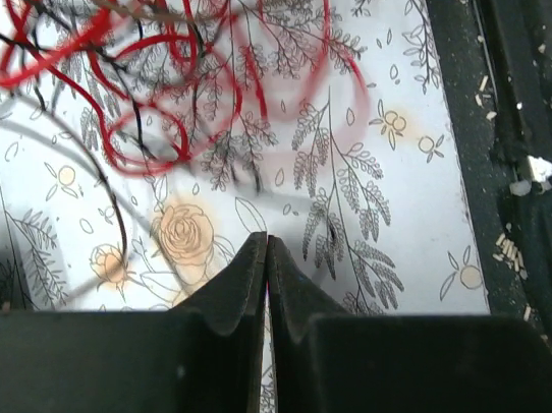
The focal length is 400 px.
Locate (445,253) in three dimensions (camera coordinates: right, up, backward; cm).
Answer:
(6.4, -1.8, -15.0)

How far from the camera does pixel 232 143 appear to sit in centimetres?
16.7

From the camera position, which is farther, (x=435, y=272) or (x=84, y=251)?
(x=84, y=251)

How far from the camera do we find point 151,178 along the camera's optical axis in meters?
0.175

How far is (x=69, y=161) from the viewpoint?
0.183 metres

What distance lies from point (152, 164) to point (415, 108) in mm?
111

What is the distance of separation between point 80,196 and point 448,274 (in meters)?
0.161

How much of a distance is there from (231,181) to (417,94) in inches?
3.18

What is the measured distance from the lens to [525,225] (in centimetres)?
15.0

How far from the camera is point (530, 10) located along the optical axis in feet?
0.480

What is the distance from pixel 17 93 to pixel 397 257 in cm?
19.1

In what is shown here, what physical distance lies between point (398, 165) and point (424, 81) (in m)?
0.033

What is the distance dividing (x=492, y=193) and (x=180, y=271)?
12.9cm

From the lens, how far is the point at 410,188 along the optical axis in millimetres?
152

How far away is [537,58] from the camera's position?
0.481ft

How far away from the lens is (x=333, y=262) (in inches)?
6.26

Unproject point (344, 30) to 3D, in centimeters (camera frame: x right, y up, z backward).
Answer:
(2.7, 7.0, -15.6)

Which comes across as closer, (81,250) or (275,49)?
(275,49)

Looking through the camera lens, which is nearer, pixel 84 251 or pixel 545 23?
pixel 545 23

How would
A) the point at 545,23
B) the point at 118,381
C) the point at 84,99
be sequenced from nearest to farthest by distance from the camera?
the point at 118,381 → the point at 545,23 → the point at 84,99

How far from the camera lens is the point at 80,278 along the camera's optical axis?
18.3cm

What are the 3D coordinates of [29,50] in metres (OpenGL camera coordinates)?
(-0.119, 0.075, -0.187)

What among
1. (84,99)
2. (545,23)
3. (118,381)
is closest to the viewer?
(118,381)
